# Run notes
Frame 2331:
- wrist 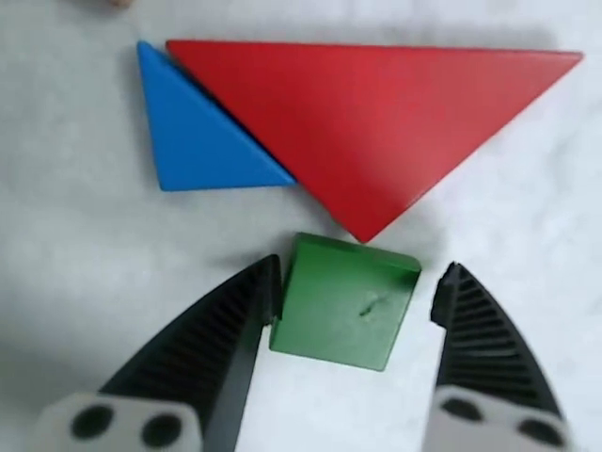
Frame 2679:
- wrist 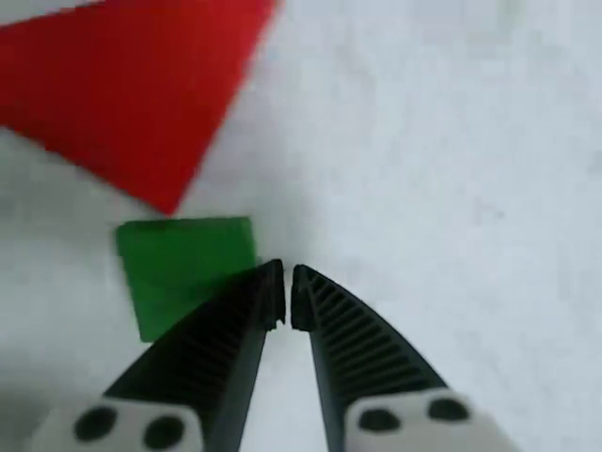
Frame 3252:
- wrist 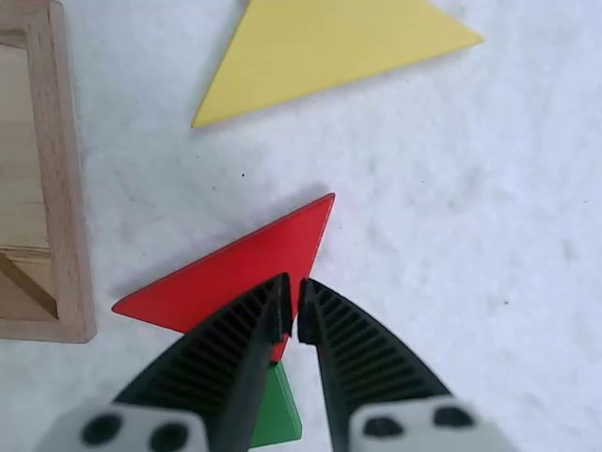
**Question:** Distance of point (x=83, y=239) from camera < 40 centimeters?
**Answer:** Yes

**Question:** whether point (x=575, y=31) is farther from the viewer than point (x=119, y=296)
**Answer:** No

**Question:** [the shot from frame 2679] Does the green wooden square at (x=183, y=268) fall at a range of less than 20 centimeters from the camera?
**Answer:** Yes

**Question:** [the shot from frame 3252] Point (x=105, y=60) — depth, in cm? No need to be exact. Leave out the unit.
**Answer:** 14

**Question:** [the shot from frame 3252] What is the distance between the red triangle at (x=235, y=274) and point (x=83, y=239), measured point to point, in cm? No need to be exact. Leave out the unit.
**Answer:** 6

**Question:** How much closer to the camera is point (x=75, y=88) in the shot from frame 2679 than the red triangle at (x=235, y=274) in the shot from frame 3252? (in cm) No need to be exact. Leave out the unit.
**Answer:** 6

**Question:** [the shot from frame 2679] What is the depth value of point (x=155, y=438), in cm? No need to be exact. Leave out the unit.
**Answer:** 7

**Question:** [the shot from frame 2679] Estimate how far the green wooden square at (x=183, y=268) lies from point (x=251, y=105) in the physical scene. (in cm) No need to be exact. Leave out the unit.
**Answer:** 5

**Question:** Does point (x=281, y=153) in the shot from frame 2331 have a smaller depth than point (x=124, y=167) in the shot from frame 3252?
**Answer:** Yes

